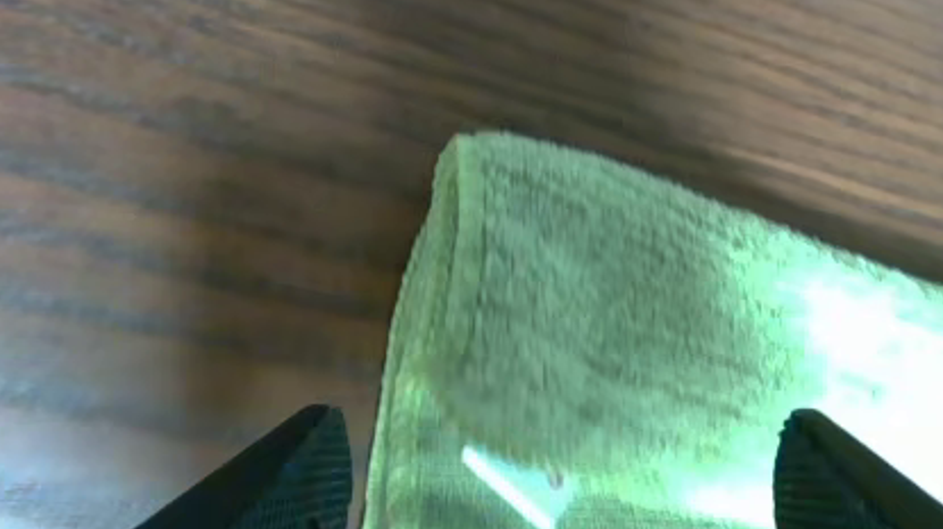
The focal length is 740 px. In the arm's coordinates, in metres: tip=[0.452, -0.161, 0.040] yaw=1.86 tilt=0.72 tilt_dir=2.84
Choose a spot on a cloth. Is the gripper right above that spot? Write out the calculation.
Cloth: at (628, 321)
Going straight down, the gripper lands at: (458, 401)
Error right in the picture ≈ 0.033 m
Error up in the picture ≈ 0.013 m
Picture right, in the arm's axes = (cos(yaw), sin(yaw)) = (cos(1.86), sin(1.86)) = (-0.285, 0.958)
Picture up, in the arm's axes = (-sin(yaw), cos(yaw)) = (-0.958, -0.285)
Move = error right × picture right + error up × picture up = 0.033 × (-0.285, 0.958) + 0.013 × (-0.958, -0.285) = (-0.022, 0.028) m
Goal = tip + move = (0.452, -0.161) + (-0.022, 0.028) = (0.430, -0.133) m
Length of the move = √((-0.022)² + 0.028²) = 0.036 m
Lined up (within 0.02 m)? 0.036 ≥ 0.02, so no
